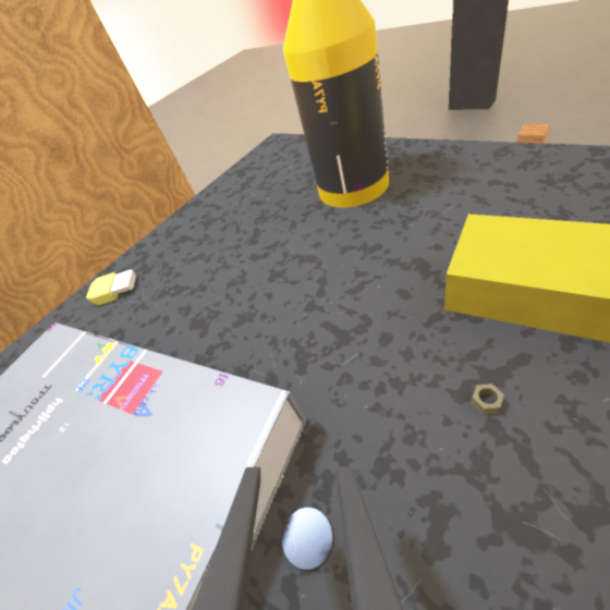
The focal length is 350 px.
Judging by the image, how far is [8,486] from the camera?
0.590 feet

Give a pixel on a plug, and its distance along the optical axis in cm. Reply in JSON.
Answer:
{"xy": [110, 287], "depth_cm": 32.2}

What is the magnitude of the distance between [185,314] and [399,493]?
205 mm

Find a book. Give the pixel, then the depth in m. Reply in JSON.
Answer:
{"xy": [125, 471], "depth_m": 0.169}

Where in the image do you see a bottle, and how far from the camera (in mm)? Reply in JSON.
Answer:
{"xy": [339, 97], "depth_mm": 259}

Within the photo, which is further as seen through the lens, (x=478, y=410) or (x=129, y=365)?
(x=129, y=365)

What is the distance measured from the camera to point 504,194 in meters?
0.28

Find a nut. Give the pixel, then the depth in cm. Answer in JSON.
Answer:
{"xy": [491, 392], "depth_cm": 18.1}

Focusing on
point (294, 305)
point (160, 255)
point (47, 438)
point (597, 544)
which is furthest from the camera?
point (160, 255)

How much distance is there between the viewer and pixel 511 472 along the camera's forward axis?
0.16m

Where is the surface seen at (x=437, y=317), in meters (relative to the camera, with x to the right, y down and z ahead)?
(0.085, 0.008, 0.224)

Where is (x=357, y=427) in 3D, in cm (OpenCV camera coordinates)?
(2.9, 6.7, 19.0)

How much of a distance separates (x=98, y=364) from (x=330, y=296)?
0.16 meters

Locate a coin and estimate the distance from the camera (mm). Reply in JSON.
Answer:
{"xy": [307, 538], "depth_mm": 160}

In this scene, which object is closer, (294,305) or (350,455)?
(350,455)

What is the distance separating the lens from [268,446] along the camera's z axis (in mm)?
168

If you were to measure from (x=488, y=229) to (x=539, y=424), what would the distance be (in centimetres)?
11.6

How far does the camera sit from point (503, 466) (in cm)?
16.1

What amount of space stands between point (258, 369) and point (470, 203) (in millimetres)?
218

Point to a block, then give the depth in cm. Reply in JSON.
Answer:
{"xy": [534, 273], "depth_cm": 18.7}

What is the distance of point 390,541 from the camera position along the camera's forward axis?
0.503ft

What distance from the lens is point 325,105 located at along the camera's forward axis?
0.27m

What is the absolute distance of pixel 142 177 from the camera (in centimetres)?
67.4
